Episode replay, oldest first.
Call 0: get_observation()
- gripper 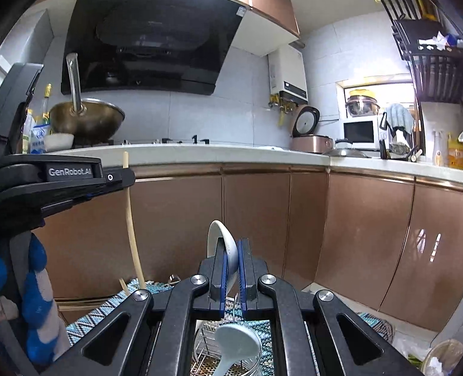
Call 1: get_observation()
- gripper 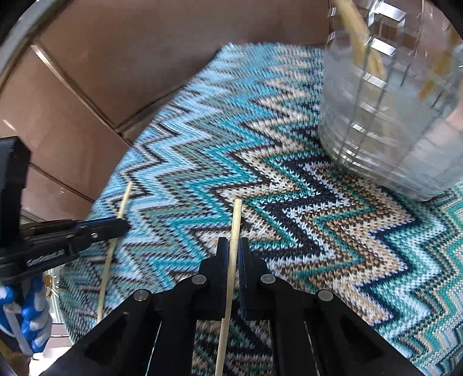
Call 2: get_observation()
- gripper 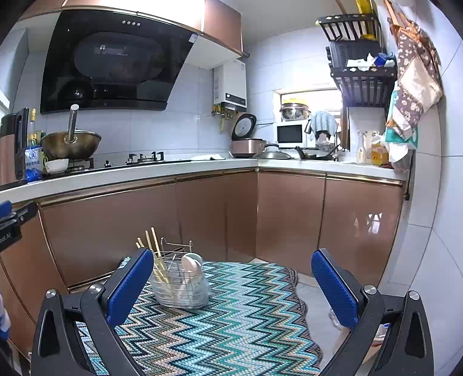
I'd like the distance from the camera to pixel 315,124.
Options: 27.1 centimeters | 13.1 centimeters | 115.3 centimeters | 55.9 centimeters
115.3 centimeters
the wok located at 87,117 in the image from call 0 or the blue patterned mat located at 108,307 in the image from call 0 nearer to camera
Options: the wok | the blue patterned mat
the blue patterned mat
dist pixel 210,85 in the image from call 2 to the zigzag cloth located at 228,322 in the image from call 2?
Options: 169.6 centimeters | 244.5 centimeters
169.6 centimeters
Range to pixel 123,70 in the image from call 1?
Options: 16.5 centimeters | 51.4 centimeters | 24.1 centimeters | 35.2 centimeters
24.1 centimeters
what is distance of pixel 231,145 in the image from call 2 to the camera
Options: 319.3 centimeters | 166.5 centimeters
166.5 centimeters
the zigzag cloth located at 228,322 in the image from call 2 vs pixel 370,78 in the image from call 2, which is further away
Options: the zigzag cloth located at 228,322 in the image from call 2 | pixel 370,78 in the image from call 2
pixel 370,78 in the image from call 2
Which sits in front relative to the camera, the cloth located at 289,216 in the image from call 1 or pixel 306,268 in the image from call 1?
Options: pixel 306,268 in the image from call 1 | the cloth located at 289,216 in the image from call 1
pixel 306,268 in the image from call 1
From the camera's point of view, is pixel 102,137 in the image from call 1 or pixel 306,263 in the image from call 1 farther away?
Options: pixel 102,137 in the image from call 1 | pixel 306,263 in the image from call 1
pixel 102,137 in the image from call 1
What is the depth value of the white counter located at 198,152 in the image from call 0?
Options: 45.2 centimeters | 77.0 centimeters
45.2 centimeters
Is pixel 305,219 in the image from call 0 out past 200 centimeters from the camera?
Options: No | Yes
No
